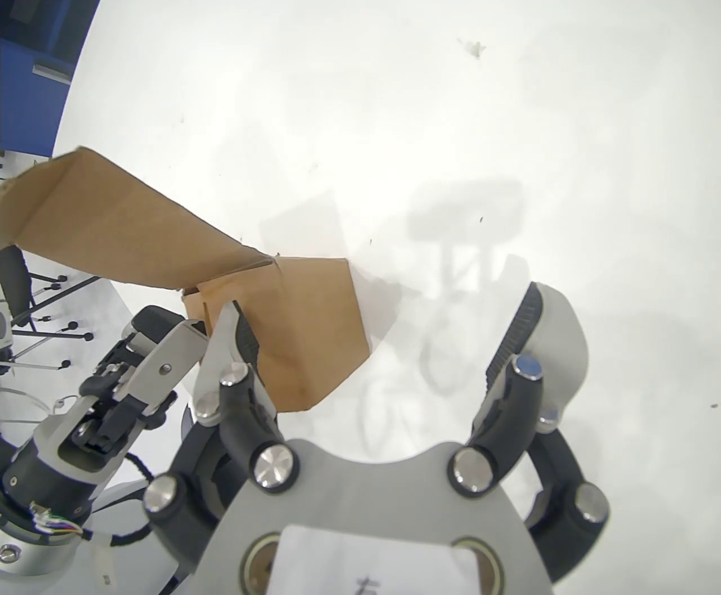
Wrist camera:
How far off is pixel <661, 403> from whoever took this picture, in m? Around 0.15 meters.
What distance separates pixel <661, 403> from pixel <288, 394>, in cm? Around 21 centimeters.
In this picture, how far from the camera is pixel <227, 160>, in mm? Around 238 millimeters.
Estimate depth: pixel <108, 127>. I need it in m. Around 0.30 meters.
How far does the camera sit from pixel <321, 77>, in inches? Around 8 inches.
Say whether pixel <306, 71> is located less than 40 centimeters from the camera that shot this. Yes.
